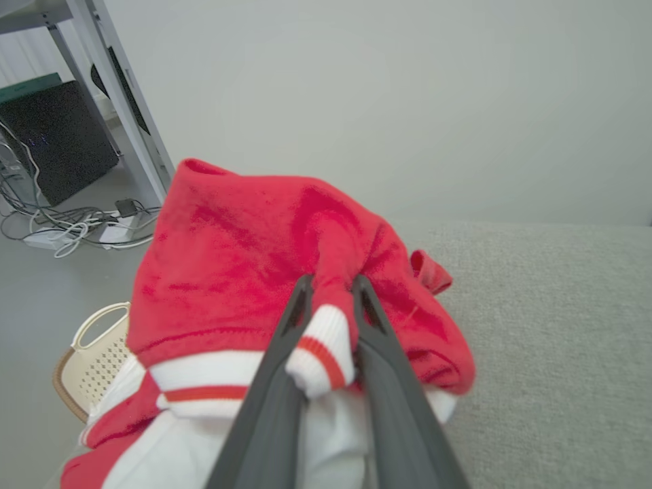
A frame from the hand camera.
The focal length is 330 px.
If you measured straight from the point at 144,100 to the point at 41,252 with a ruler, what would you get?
They're about 103.4 cm apart.
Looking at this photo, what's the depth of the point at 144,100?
The depth is 71.9 cm.
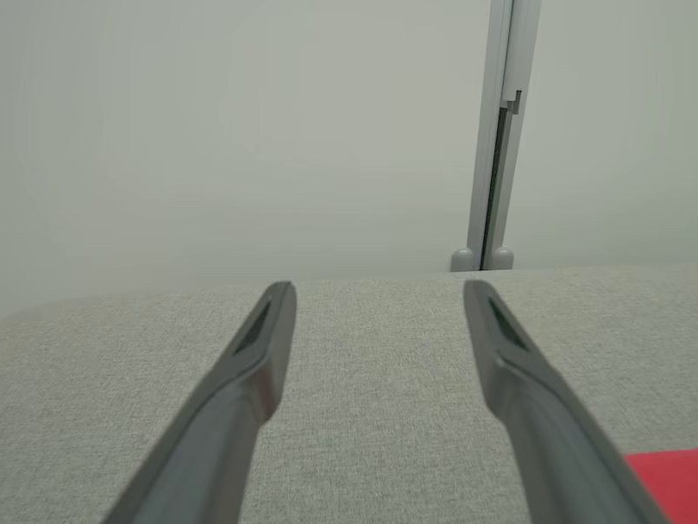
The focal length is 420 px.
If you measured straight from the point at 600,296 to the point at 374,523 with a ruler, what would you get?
They're about 28.5 cm apart.
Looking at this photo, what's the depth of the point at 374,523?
The depth is 19.3 cm.
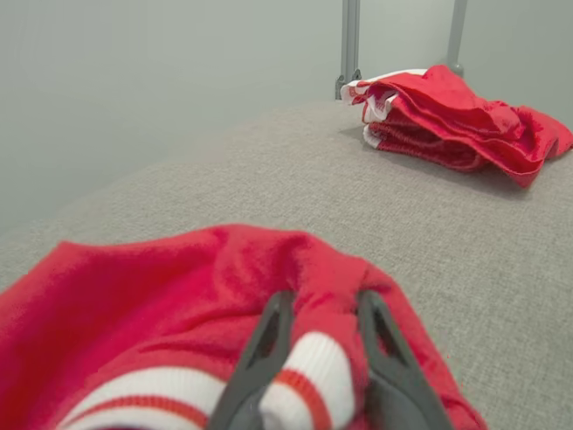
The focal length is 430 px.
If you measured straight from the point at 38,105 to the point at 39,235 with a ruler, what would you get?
They're about 39.0 cm apart.
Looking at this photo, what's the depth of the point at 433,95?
The depth is 32.6 cm.
